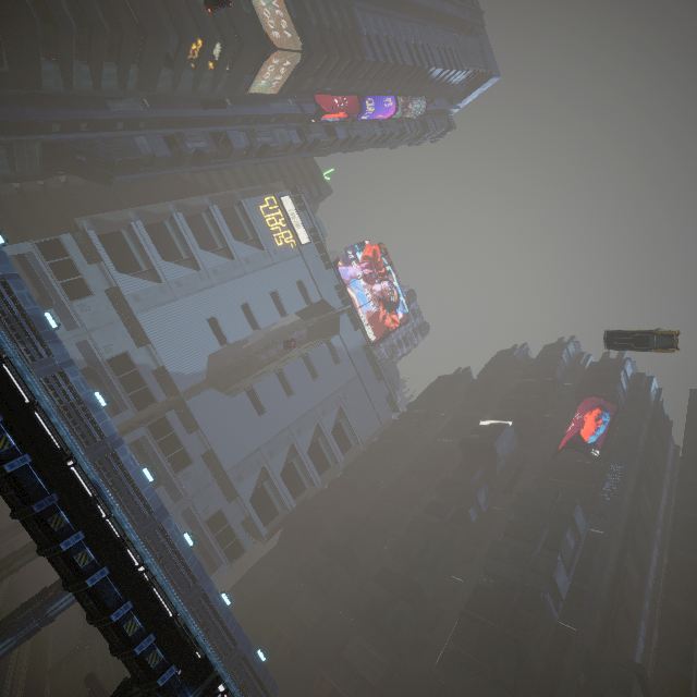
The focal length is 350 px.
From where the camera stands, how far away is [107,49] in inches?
1451

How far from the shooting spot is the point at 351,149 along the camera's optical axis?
7669 cm

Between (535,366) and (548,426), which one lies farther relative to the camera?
(535,366)

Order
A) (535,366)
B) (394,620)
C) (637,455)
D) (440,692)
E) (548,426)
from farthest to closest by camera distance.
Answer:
1. (535,366)
2. (548,426)
3. (637,455)
4. (394,620)
5. (440,692)

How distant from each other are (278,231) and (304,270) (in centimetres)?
828

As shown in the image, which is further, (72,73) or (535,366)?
(535,366)

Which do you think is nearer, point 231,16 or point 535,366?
point 231,16

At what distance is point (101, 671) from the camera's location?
32094mm

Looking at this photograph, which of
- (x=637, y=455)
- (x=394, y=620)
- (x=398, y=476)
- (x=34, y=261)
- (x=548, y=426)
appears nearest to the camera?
(x=394, y=620)

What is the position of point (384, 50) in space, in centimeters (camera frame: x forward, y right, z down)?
(6234, 653, -5328)

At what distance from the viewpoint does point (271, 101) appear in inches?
2226

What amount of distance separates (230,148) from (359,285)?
1322 inches

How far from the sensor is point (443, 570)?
42094 mm

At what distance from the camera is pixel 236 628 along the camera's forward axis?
26234 millimetres

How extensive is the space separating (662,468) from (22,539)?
316ft

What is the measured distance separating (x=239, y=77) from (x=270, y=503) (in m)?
63.3

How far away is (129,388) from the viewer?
150ft

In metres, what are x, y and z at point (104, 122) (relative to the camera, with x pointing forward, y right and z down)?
(41.66, -29.22, -27.01)

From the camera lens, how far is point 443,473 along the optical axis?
2450 inches

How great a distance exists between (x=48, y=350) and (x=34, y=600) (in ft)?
51.3

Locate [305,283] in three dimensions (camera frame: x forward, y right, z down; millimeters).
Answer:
(65250, -8054, -12132)

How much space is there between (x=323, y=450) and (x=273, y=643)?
27.4 m

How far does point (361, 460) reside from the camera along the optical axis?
72.1 meters
